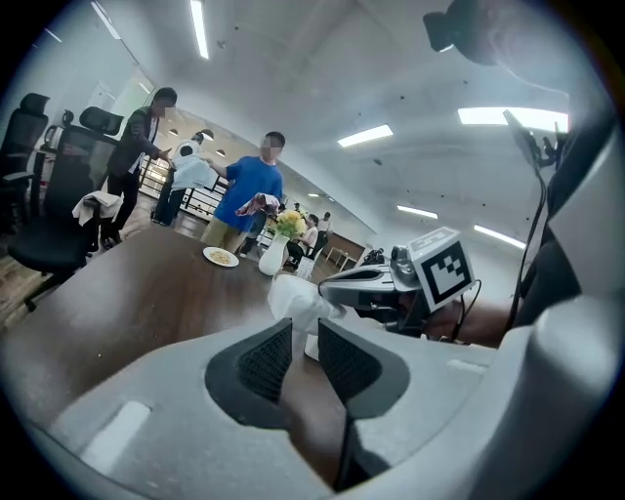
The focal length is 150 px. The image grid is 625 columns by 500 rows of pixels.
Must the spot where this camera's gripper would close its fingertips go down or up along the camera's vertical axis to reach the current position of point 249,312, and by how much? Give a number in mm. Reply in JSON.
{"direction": "down", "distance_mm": 129}

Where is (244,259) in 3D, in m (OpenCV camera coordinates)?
(-0.319, 0.056, 0.700)

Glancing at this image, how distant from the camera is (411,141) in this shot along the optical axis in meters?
2.065

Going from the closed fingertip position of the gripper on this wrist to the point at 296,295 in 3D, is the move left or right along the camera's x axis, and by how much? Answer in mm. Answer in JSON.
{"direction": "left", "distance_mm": 23}

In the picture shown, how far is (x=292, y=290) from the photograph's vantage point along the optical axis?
7.24 inches

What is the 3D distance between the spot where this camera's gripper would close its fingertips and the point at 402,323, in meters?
0.121

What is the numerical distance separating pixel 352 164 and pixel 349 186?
627mm

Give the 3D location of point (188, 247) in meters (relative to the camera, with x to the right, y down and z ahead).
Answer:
(-0.480, -0.002, 0.498)

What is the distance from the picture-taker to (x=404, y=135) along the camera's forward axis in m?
2.044

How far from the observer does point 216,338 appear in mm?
70

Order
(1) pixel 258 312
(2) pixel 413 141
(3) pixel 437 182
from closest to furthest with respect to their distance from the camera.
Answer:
(1) pixel 258 312, (2) pixel 413 141, (3) pixel 437 182

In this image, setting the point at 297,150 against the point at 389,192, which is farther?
the point at 389,192

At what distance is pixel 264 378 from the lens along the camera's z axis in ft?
0.228

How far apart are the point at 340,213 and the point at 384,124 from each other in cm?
354.1

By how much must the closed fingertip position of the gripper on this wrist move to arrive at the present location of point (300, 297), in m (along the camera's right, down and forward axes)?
(-0.019, 0.007, 0.067)

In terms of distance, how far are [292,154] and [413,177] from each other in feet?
9.622

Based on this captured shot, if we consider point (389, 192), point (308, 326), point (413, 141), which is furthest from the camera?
point (389, 192)

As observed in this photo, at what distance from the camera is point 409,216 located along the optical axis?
13.971ft

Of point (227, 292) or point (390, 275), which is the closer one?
point (390, 275)

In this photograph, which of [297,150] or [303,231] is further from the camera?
[297,150]

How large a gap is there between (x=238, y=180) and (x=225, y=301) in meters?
1.006

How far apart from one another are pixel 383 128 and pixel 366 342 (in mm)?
2556

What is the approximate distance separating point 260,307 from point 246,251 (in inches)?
86.77

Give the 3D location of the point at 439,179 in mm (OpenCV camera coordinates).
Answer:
(2799, -1477, 2374)

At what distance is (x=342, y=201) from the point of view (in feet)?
13.760

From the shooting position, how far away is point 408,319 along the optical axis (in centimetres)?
14.4

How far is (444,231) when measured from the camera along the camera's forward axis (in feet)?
0.475
